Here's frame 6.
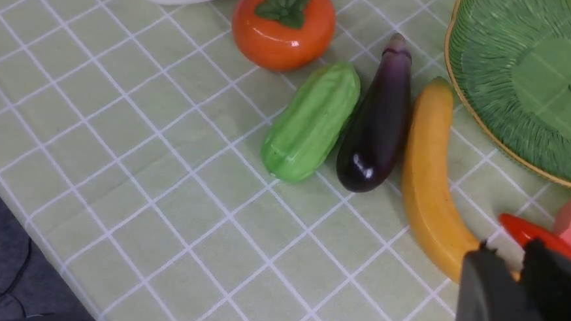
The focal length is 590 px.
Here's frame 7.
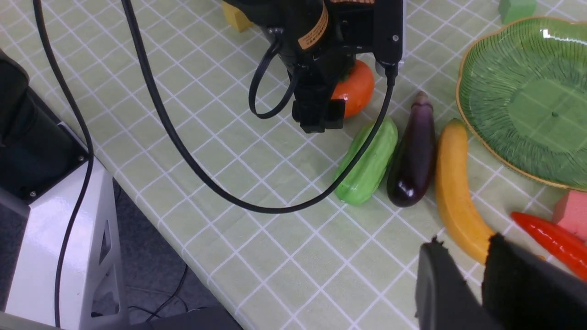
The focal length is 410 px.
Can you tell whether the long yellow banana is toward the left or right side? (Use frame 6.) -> right
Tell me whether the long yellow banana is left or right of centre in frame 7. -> right
